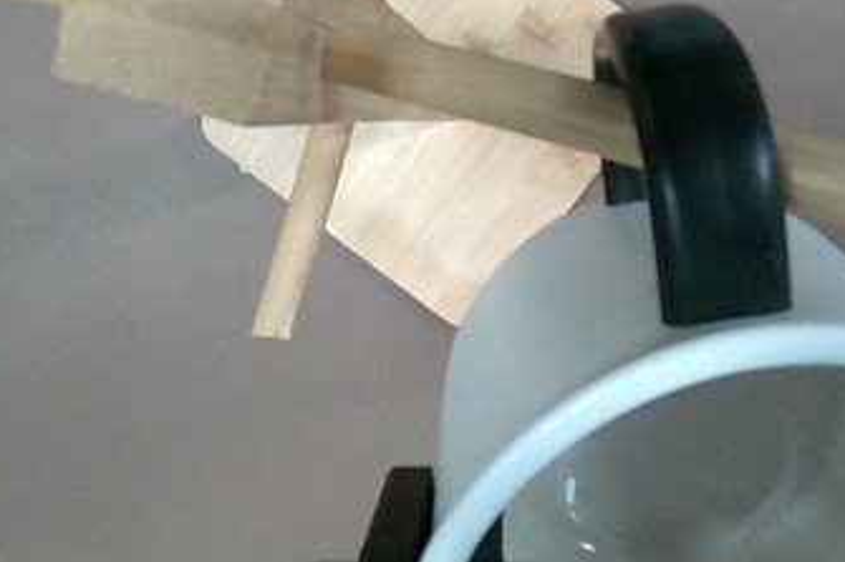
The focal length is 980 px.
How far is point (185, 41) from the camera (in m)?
0.11
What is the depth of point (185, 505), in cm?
46.5
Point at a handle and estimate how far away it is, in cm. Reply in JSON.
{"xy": [697, 157], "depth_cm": 10.8}
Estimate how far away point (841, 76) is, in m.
0.44
